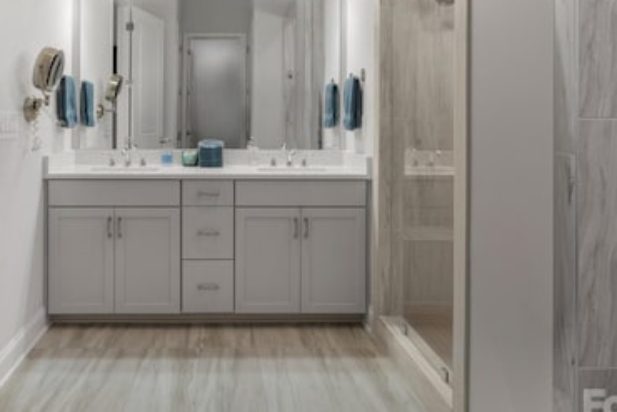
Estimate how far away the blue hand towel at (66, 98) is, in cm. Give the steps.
Edges: (66, 75), (66, 128)
Physical size ≈ 30.4 cm
Size in pixels = 128 - 75 = 53 px
Focal length ≈ 660 px
Depth = focal length * physical size / size in pixels = 660 * 30.4 / 53 = 378.6 cm
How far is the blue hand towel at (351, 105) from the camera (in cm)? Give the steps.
Edges: (354, 74), (352, 130)
Physical size ≈ 31.5 cm
Size in pixels = sqrt((354 - 352)^2 + (130 - 74)^2) = 56 px
Depth = focal length * physical size / size in pixels = 660 * 31.5 / 56 = 371.2 cm
